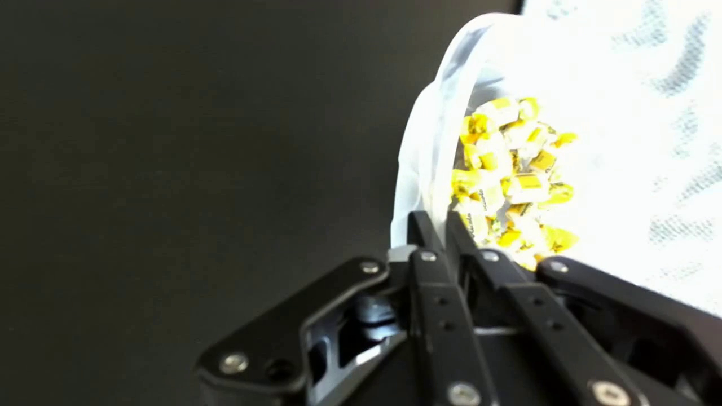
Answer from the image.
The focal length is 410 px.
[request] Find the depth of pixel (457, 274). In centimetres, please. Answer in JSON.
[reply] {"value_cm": 14.2}
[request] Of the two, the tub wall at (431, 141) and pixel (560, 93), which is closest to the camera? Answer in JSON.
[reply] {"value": "tub wall at (431, 141)"}
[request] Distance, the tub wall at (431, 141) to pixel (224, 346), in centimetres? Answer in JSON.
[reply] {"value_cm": 11.3}
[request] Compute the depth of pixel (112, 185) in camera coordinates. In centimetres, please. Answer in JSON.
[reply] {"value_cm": 24.7}
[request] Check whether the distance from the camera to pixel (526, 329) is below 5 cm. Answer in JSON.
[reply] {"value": false}
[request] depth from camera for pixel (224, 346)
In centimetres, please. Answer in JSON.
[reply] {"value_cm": 9.0}
